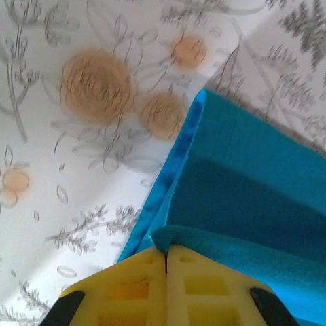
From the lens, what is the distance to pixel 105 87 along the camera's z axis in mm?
143

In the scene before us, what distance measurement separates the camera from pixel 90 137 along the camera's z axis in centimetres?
14.4

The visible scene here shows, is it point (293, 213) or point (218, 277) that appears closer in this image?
point (218, 277)

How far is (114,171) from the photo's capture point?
5.90 inches

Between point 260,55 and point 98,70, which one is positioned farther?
point 260,55

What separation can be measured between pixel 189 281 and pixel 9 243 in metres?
0.114

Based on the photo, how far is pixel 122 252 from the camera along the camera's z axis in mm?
155

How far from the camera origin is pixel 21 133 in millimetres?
136

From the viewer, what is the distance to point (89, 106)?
0.468ft

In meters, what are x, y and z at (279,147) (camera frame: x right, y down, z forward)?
(0.076, -0.010, 0.171)

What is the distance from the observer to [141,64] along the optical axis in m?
0.147

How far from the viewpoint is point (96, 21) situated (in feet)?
0.455

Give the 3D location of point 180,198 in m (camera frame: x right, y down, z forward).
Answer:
(0.010, 0.020, 0.151)

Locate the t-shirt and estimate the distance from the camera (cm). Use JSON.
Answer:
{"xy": [268, 197], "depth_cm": 16.7}

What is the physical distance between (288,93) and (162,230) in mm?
133

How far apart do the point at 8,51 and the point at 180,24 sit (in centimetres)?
9.2

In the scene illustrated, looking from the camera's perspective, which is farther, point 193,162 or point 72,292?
point 193,162

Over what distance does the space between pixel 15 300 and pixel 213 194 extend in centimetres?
12.6
